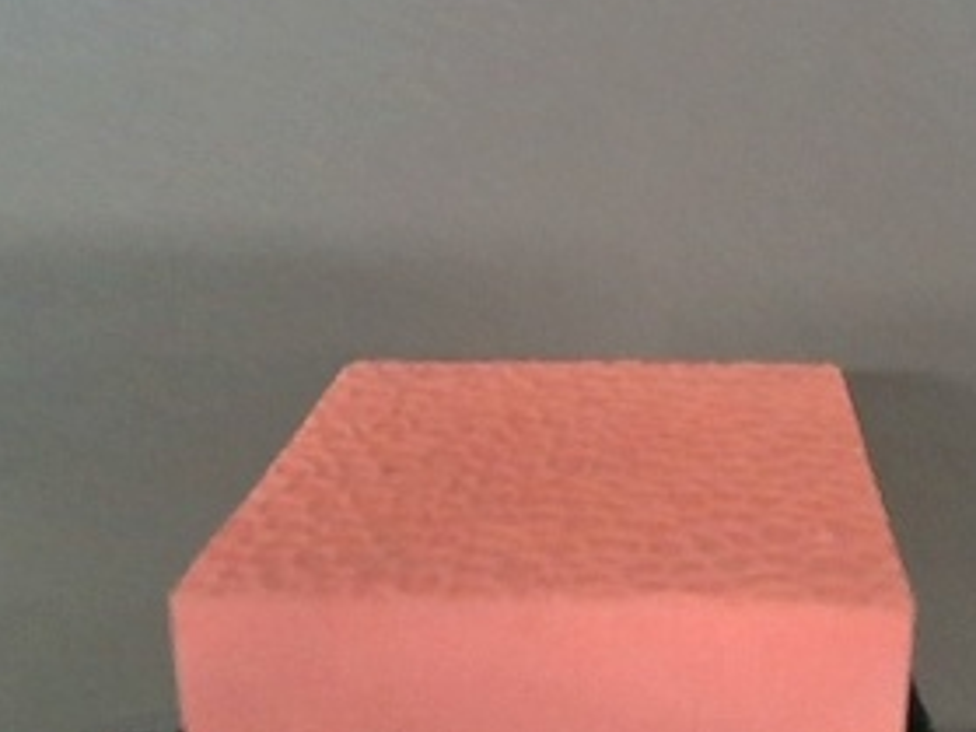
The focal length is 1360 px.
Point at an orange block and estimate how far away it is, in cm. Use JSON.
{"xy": [543, 576], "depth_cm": 11.8}
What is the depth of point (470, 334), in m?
0.184
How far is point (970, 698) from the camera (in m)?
0.189
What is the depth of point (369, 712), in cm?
11.6
